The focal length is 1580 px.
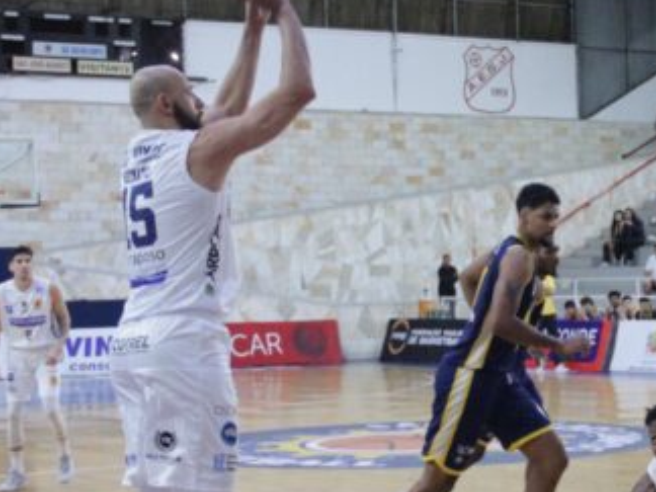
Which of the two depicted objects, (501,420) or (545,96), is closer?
(501,420)

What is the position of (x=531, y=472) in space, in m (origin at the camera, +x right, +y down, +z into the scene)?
(1.09, 1.22, 8.41)

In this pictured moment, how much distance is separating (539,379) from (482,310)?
60.4 feet

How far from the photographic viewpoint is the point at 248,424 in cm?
1905

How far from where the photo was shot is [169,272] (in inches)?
231

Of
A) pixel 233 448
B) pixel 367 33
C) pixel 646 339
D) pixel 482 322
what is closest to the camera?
pixel 233 448

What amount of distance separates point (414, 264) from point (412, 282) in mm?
414

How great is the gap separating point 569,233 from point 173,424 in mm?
32480

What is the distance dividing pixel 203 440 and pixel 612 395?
1699cm

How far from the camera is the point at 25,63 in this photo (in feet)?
109

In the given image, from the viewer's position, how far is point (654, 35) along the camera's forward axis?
4076 cm

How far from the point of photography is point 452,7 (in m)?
38.4

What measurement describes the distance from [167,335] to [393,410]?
15.1 meters

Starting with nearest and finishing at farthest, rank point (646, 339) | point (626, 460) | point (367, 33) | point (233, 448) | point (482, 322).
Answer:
point (233, 448)
point (482, 322)
point (626, 460)
point (646, 339)
point (367, 33)

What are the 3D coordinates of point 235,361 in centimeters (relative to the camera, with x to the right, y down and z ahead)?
(-186, 235, 3261)

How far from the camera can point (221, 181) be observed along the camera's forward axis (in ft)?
19.0

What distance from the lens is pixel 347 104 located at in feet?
121

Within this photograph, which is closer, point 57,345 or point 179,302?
point 179,302

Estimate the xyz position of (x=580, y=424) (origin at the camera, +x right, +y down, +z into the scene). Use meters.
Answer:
(2.86, 2.04, 17.82)

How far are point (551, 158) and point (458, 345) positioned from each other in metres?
31.1

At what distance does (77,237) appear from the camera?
33.7 metres

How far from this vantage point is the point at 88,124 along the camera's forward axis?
3408 cm
